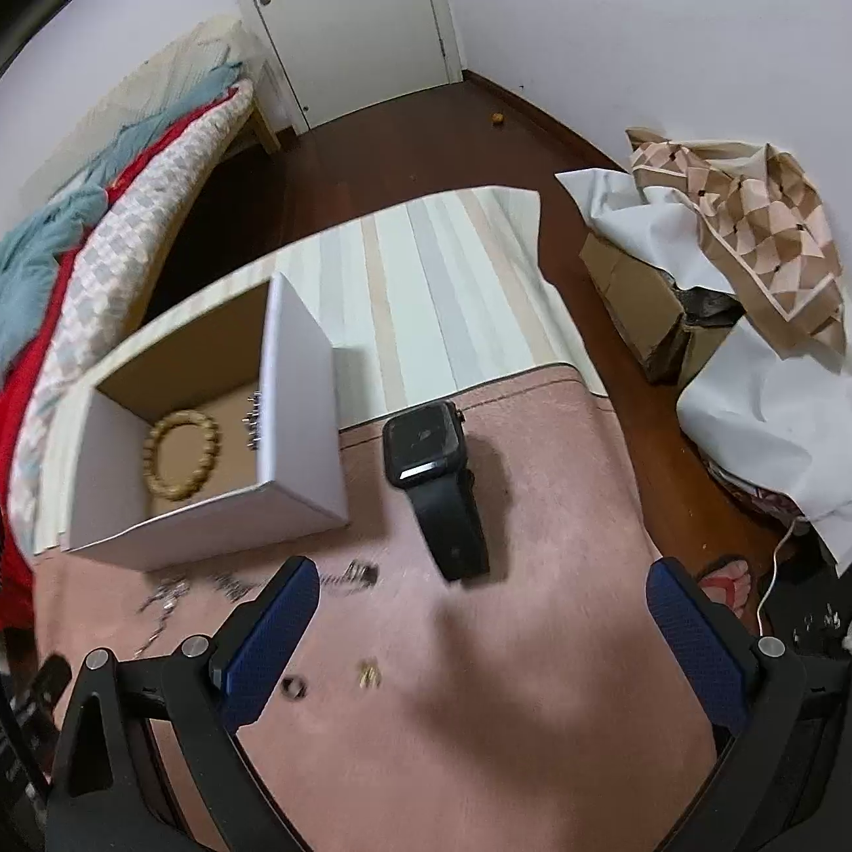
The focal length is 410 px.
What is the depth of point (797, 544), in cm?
49.1
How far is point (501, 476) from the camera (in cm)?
18.5
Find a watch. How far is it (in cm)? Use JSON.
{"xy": [434, 478], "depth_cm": 14.3}
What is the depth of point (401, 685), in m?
0.153
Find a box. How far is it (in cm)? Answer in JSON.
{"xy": [298, 420], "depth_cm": 15.7}
